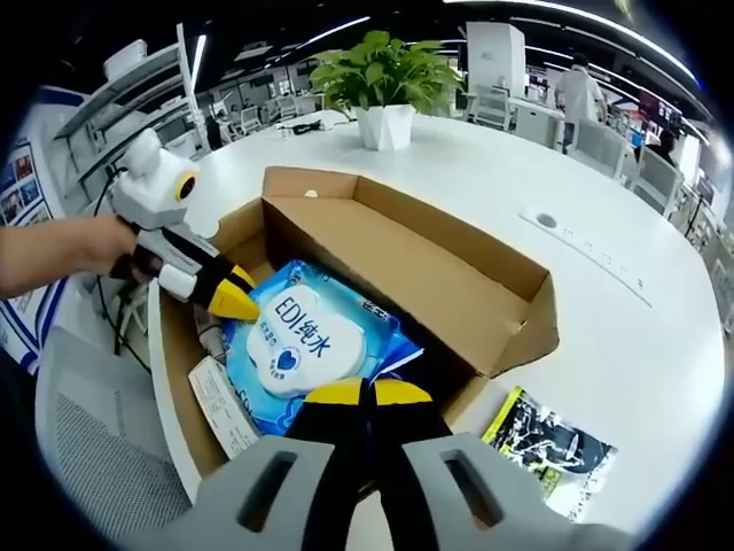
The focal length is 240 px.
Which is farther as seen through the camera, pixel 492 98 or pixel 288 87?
pixel 288 87

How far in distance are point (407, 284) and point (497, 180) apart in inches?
15.83

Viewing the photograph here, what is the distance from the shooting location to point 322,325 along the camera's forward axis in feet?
0.523

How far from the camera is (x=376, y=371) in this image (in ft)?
0.379

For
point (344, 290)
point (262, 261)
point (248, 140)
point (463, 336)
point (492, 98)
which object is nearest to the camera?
point (463, 336)

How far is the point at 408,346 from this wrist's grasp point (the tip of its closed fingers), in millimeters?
21

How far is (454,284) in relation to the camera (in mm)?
191

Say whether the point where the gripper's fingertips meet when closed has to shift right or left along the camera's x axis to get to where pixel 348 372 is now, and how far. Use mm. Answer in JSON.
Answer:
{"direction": "left", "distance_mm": 22}

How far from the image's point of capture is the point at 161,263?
14.4 centimetres

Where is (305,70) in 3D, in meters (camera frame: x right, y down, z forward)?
(-1.654, -5.324, 4.607)

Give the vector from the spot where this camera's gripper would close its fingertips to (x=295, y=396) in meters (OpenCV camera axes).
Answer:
(-0.055, 0.020, 0.000)

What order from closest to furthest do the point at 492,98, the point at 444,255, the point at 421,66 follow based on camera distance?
1. the point at 444,255
2. the point at 421,66
3. the point at 492,98

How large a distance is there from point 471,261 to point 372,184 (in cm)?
18.1

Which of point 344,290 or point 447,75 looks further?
point 447,75

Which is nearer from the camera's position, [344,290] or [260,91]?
[344,290]

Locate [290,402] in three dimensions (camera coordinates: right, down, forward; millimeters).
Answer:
(-47, 79, 126)

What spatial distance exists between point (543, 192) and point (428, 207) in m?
0.323

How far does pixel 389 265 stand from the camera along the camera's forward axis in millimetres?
184

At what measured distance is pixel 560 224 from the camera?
31.1cm

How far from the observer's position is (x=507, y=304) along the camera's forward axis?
186mm

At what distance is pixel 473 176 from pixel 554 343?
449mm

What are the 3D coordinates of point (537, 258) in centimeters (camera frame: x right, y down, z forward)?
(22.5, -1.7, 26.5)

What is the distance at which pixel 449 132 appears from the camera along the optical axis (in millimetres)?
702

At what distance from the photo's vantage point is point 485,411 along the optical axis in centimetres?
15.8

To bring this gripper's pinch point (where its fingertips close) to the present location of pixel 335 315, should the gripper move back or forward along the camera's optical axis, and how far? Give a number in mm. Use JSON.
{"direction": "forward", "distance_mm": 35}

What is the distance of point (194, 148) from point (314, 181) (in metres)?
2.159

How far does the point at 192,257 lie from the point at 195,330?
0.266ft
